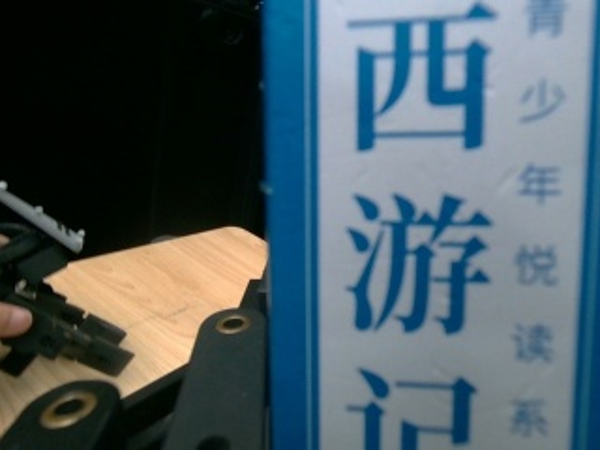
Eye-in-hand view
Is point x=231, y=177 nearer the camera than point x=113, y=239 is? no
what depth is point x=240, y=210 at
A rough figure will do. 1.7 meters
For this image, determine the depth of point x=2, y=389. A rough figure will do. 0.4 meters
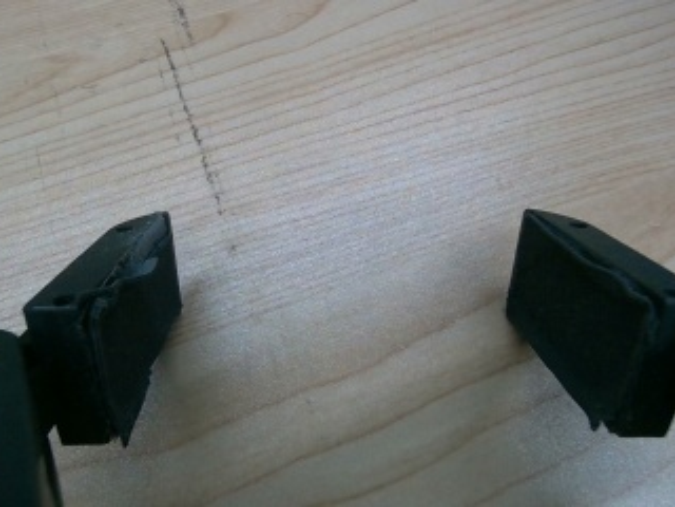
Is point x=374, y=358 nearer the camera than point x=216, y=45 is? yes
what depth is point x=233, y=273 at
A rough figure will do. 0.1 meters
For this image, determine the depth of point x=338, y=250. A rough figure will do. 0.1 meters
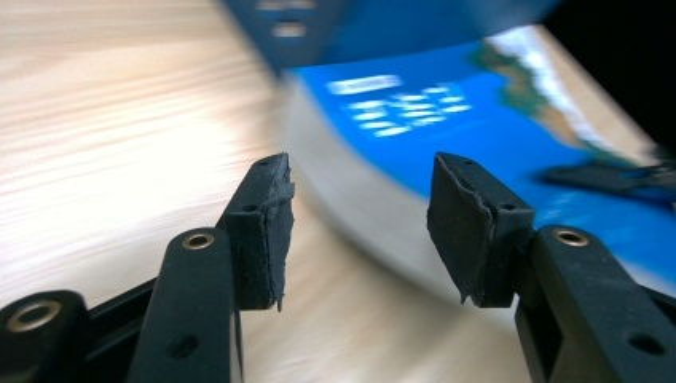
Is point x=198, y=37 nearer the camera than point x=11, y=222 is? no
